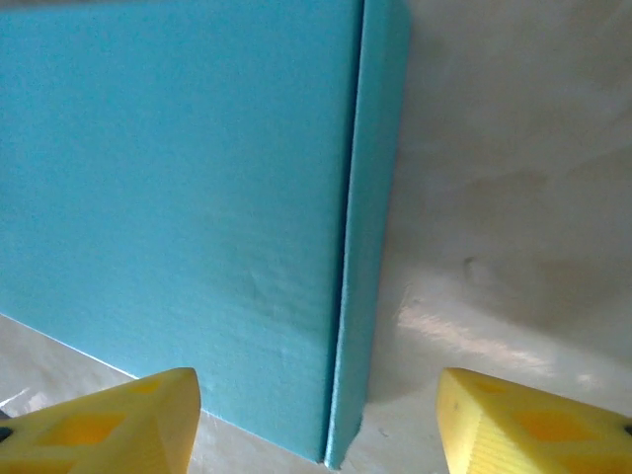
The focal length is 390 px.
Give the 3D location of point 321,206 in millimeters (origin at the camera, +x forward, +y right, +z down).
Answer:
(96, 1, -8)

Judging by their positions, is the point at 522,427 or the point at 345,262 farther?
the point at 345,262

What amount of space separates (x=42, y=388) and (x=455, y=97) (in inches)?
11.56

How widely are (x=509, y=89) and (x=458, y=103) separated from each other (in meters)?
0.01

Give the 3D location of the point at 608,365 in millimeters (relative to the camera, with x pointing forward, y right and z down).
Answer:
(101, 77, 33)

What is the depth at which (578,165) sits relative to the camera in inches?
3.68

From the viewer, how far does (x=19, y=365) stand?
10.15 inches

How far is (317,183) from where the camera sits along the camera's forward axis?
9.4 centimetres

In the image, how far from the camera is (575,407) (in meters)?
0.07

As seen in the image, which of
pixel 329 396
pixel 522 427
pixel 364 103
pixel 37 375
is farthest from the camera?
pixel 37 375

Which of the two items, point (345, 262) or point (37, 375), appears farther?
point (37, 375)

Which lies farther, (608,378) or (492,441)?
(608,378)

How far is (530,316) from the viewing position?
10.7 centimetres

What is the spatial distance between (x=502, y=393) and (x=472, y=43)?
82 millimetres

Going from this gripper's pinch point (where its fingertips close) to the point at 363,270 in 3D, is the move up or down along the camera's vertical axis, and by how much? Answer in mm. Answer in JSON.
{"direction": "up", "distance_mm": 27}

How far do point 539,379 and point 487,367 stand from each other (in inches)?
0.55

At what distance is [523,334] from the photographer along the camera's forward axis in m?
0.11

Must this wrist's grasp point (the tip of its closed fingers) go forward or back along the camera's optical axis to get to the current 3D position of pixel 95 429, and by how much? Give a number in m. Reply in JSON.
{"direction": "back", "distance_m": 0.022}

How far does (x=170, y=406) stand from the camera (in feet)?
0.25

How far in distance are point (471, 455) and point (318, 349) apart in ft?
0.15

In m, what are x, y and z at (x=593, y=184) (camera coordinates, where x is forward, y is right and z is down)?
(0.093, 0.067, -0.014)

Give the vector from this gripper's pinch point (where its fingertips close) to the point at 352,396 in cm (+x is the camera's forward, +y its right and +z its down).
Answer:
(2.8, 1.1, 1.3)

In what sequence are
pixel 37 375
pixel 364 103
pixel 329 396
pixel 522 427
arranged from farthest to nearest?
pixel 37 375, pixel 329 396, pixel 364 103, pixel 522 427

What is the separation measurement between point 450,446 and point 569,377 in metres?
0.05

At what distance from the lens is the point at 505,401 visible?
2.85 inches

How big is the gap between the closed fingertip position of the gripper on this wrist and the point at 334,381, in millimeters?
19

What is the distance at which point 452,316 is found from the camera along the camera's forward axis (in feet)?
0.38
